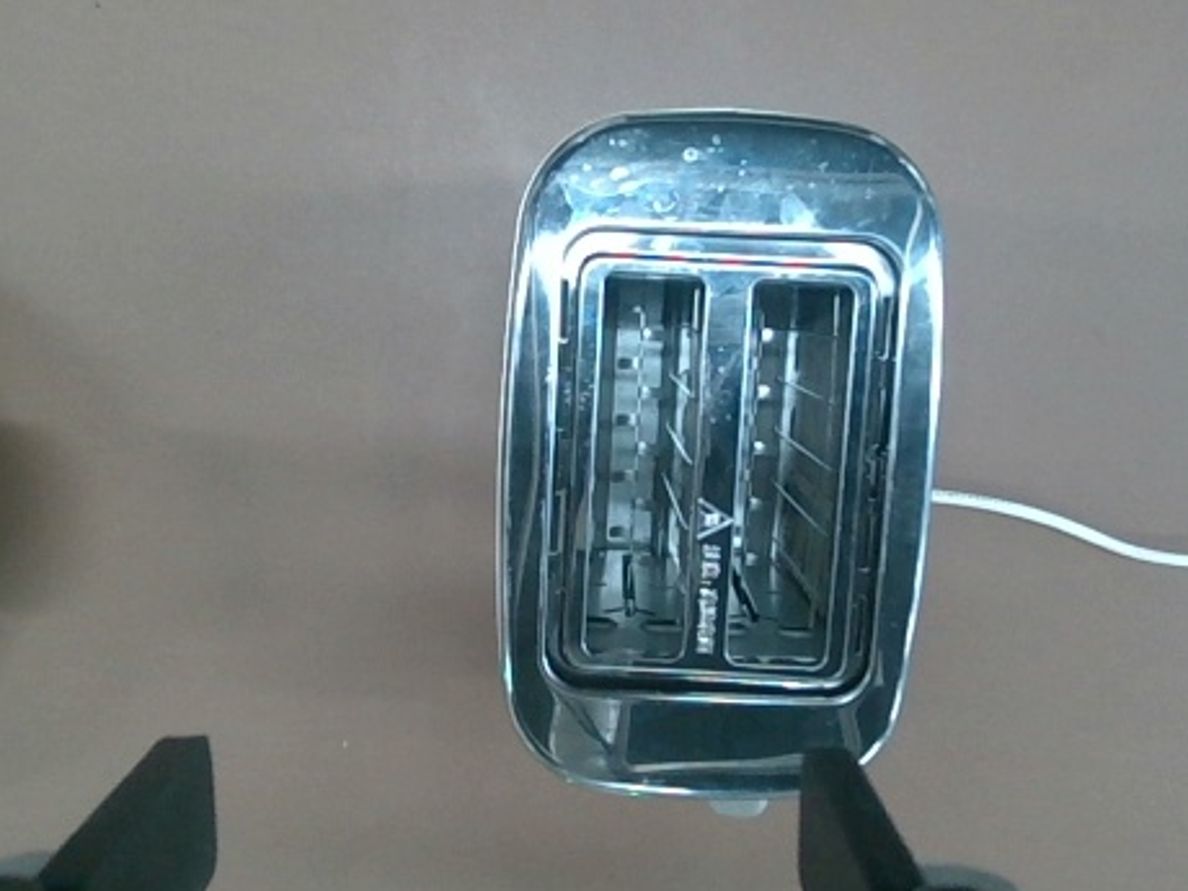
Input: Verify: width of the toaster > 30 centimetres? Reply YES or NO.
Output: NO
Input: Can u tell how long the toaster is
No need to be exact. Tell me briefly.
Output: It's 25 centimetres long.
